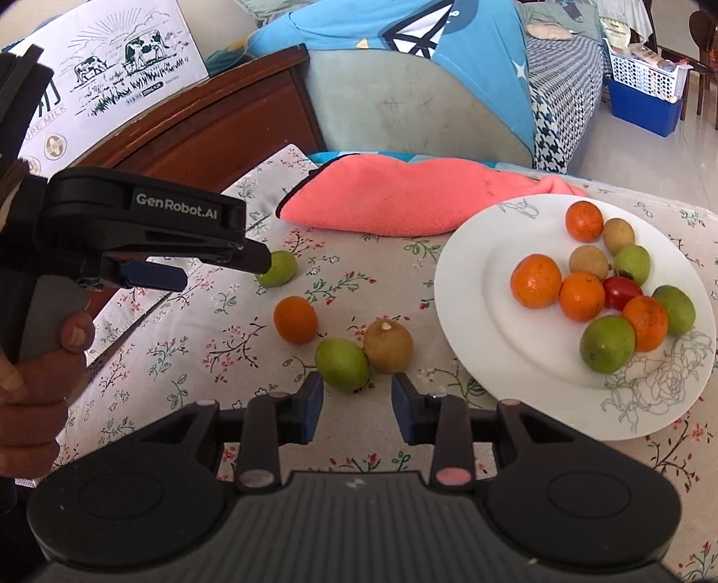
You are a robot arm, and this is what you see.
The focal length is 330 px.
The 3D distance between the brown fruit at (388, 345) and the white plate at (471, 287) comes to 7.1 centimetres.
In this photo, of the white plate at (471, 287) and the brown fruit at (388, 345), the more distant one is the white plate.
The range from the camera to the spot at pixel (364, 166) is 32.9 centimetres.
